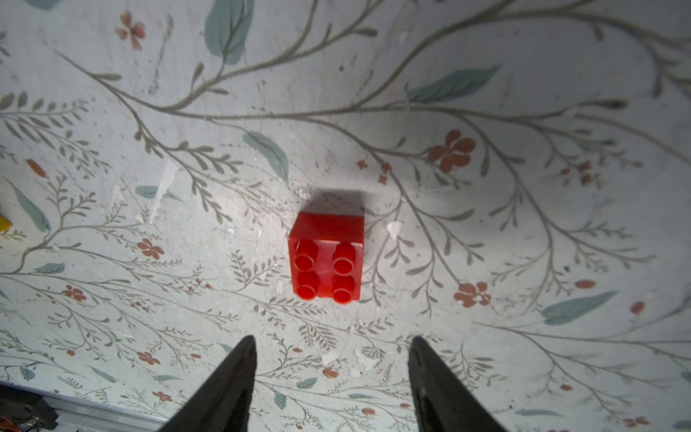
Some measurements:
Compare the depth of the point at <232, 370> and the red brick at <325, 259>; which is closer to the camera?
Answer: the point at <232, 370>
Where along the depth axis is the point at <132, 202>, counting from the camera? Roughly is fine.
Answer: approximately 125 mm
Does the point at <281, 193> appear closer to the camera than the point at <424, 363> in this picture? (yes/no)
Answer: no
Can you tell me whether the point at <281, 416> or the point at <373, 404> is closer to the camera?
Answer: the point at <373, 404>
